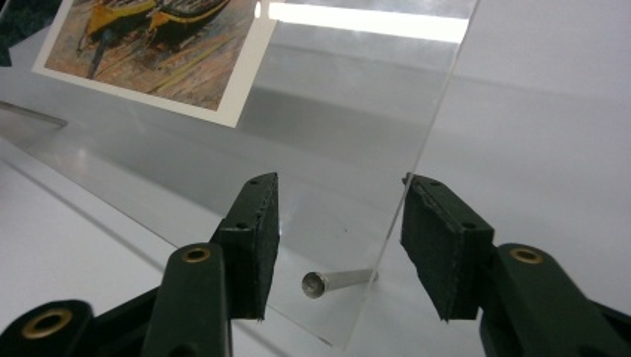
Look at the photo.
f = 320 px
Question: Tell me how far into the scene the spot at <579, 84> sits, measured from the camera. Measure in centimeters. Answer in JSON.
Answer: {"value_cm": 20.4}

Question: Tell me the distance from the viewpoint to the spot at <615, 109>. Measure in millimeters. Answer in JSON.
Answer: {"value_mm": 188}

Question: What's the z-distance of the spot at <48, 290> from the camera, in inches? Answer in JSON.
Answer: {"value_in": 7.3}

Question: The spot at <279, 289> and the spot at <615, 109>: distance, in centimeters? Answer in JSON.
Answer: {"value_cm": 21.7}

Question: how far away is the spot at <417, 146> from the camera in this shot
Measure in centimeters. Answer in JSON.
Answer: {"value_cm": 19.9}

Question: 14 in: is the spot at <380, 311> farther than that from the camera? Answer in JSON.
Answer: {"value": false}

